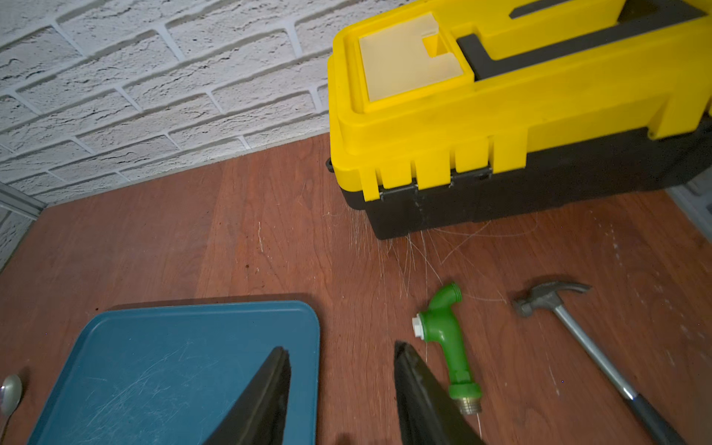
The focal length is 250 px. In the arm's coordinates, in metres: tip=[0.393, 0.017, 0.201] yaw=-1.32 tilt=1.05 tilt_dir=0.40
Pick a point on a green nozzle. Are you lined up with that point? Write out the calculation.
Green nozzle: at (449, 343)
Going straight down, the gripper lands at: (392, 378)
Offset right in the picture ≈ 0.057 m
Offset up in the picture ≈ 0.025 m
Picture right, in the arm's axes = (cos(yaw), sin(yaw)) = (cos(-1.32), sin(-1.32)) = (0.248, -0.969)
Picture up, in the arm's axes = (-sin(yaw), cos(yaw)) = (0.969, 0.248)
Move = offset right * picture right + offset up * picture up = 0.057 * (0.248, -0.969) + 0.025 * (0.969, 0.248) = (0.038, -0.049) m
Target = tip + move = (0.393, 0.017) + (0.038, -0.049) = (0.431, -0.032) m
Length of the move = sqrt(0.038^2 + (-0.049)^2) = 0.062 m
Lined up (within 0.02 m)? 0.062 >= 0.02, so no
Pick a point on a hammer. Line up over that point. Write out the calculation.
Hammer: at (590, 346)
Going straight down, the gripper lands at: (392, 378)
Offset right in the picture ≈ 0.171 m
Offset up in the picture ≈ 0.021 m
Picture right, in the arm's axes = (cos(yaw), sin(yaw)) = (cos(-1.32), sin(-1.32)) = (0.248, -0.969)
Picture up, in the arm's axes = (-sin(yaw), cos(yaw)) = (0.969, 0.248)
Move = offset right * picture right + offset up * picture up = 0.171 * (0.248, -0.969) + 0.021 * (0.969, 0.248) = (0.063, -0.160) m
Target = tip + move = (0.393, 0.017) + (0.063, -0.160) = (0.456, -0.143) m
Length of the move = sqrt(0.063^2 + (-0.160)^2) = 0.172 m
Lined up before the move (within 0.02 m)? 0.172 >= 0.02, so no
